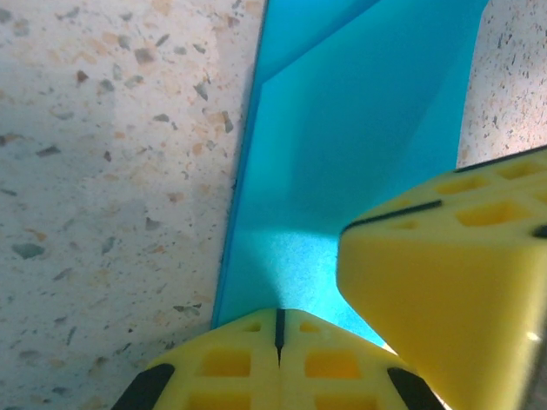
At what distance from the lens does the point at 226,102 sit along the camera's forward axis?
0.245 ft

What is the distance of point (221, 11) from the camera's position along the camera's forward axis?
70mm

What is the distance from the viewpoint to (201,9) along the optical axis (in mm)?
68

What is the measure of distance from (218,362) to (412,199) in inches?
2.22

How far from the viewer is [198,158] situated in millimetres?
74

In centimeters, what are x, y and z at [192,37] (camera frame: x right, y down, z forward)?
(-1.6, -3.4, 6.8)

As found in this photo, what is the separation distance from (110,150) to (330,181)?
5.5 cm

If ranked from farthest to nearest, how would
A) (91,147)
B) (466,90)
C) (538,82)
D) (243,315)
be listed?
(538,82)
(466,90)
(243,315)
(91,147)

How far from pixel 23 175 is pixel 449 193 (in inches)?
3.44

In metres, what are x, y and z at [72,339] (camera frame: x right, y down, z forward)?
(-0.039, 0.026, 0.066)

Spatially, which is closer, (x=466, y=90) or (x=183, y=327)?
(x=183, y=327)

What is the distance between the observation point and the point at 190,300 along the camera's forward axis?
7.9 centimetres

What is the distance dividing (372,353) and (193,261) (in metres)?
0.04

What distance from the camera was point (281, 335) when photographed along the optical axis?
0.07 metres

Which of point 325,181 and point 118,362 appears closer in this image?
point 118,362

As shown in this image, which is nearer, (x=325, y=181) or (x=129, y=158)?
(x=129, y=158)

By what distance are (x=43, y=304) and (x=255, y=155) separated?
0.05 m

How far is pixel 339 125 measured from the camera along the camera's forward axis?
0.09m

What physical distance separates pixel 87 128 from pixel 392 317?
0.07 m

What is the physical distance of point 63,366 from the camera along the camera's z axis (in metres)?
0.07

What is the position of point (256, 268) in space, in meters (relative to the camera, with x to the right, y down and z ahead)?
(-0.004, 0.016, 0.085)

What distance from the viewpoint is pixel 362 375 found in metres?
0.06

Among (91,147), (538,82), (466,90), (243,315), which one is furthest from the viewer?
(538,82)
